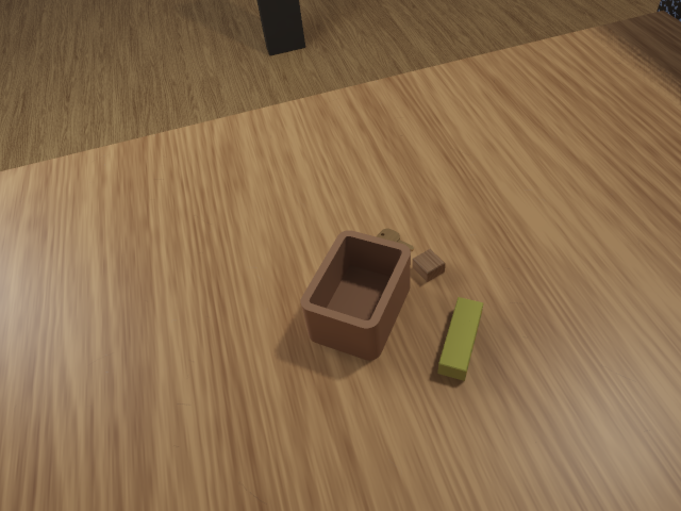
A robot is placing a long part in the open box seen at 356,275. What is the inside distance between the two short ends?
8 cm
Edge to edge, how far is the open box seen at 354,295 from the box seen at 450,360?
5 cm
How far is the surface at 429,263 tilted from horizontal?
1°
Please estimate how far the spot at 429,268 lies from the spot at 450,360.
10 cm
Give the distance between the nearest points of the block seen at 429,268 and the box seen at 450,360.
4 cm
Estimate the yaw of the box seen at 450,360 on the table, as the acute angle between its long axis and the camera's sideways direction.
70°
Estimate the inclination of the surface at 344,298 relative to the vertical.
90°
